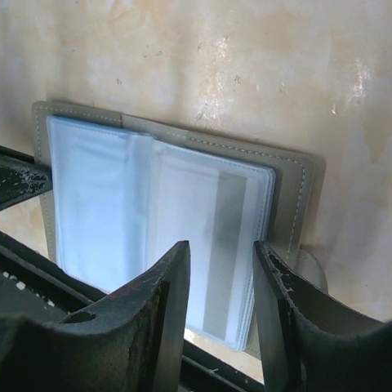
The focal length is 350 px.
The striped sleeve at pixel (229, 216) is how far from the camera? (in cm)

15.7 cm

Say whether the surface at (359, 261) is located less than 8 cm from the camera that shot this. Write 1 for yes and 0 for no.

0

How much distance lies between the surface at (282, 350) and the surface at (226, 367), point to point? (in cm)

14.8 cm

